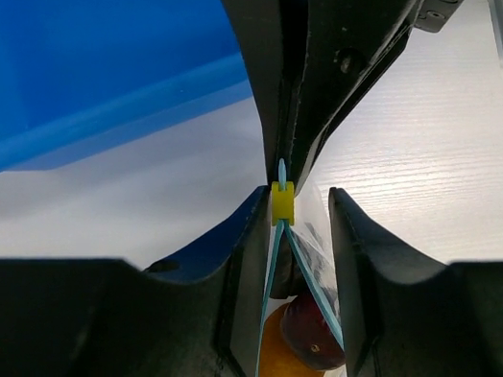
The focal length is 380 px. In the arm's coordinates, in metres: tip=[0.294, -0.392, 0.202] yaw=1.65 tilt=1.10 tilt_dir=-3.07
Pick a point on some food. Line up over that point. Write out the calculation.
Food: at (307, 334)
Where the gripper would land: (302, 198)
Error right in the image ~ 0.006 m
Error up in the image ~ -0.078 m
Image right, in the arm's axes = (cos(yaw), sin(yaw)) = (cos(1.65), sin(1.65)) = (-0.079, 0.997)
Image up, in the arm's axes = (-sin(yaw), cos(yaw)) = (-0.997, -0.079)
Move = error right * image right + error up * image up = 0.006 * (-0.079, 0.997) + (-0.078) * (-0.997, -0.079) = (0.077, 0.012) m
New position = tip + move = (0.294, -0.392) + (0.077, 0.012) = (0.371, -0.380) m
Length of the move = sqrt(0.077**2 + 0.012**2) = 0.078 m
Lined up before the move (within 0.02 m)? 0.078 >= 0.02, so no
